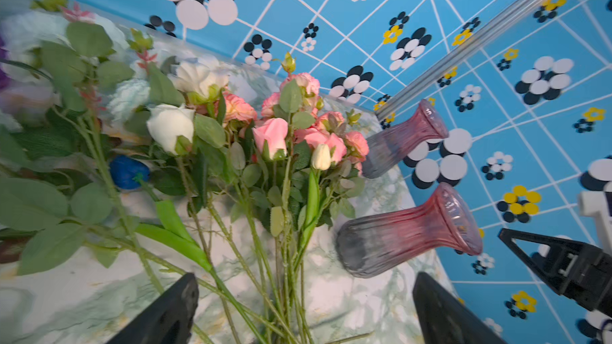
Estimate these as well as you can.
A lid slides in horizontally and hides the ribbed pink vase at (x=378, y=241) only after hiding the pink bloom at (x=271, y=132). From which side of the image does it enter: right or left?
left
If this picture were rotated 180 degrees, would the ribbed pink vase at (x=378, y=241) end up to the right or left of the broad green leaf at (x=57, y=242)?
left
Would a gripper starting at the right edge of the image have more or less risk of hitting the broad green leaf at (x=57, y=242) than one at the left edge?
less
If the photo were a map with north at the top, would the pink bloom at (x=271, y=132) be south of the broad green leaf at (x=57, y=242)?
no
In a nearest-first ordering of the broad green leaf at (x=57, y=242) and the pink bloom at (x=271, y=132) by distance from the camera, would placing the pink bloom at (x=271, y=132) second be correct or wrong?
correct
If this scene were split into depth-ordered layers for compositing, would the layer for the broad green leaf at (x=57, y=242) sit above the layer for the pink bloom at (x=271, y=132)?
yes
